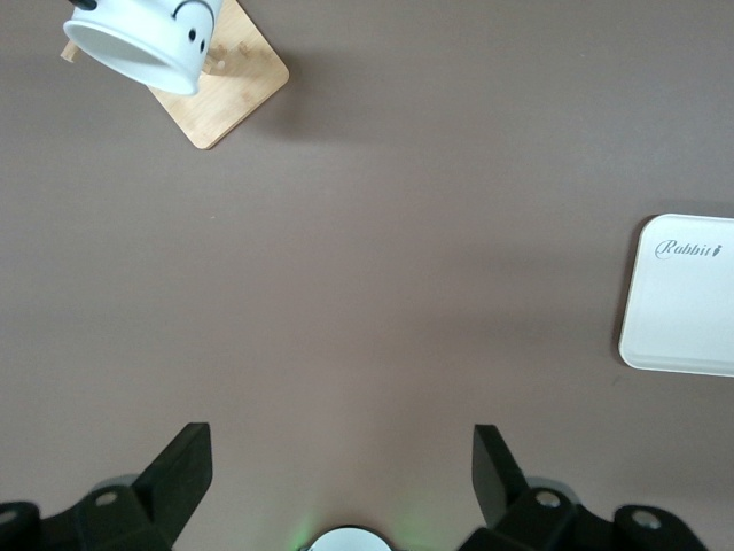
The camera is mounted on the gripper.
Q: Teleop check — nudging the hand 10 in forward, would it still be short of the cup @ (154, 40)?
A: No
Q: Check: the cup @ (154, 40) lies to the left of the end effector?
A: Yes
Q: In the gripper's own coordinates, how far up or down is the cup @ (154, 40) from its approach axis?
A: 8.5 in up
